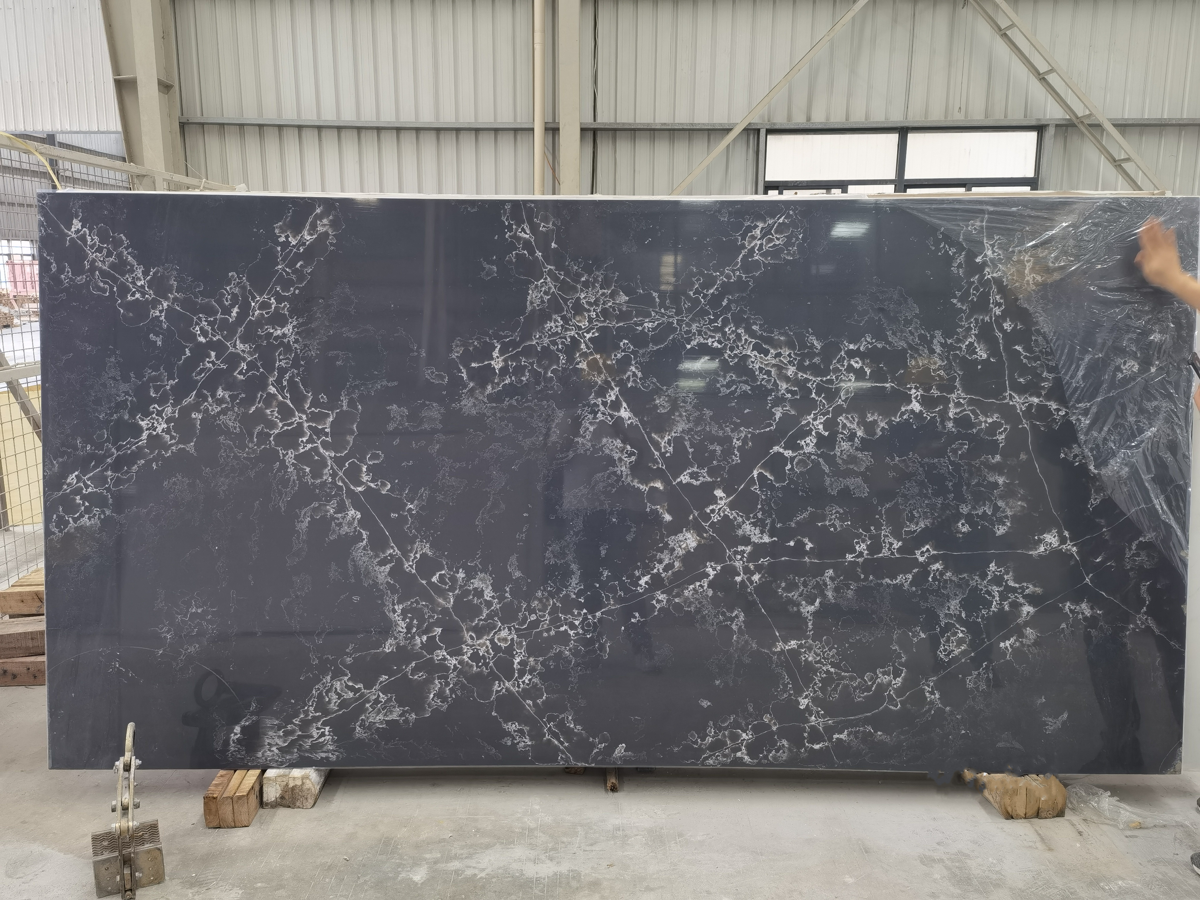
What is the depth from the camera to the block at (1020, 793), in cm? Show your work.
Edge pixels: (963, 778), (1063, 785)
Physical size parallel to the image plane ≈ 29.9 cm
Size in pixels = √((1063 - 963)² + (785 - 778)²) = 100 px
Focal length ≈ 940 px
Distance from the camera = focal length · physical size / size in pixels = 940 · 29.9 / 100 = 281.1 cm
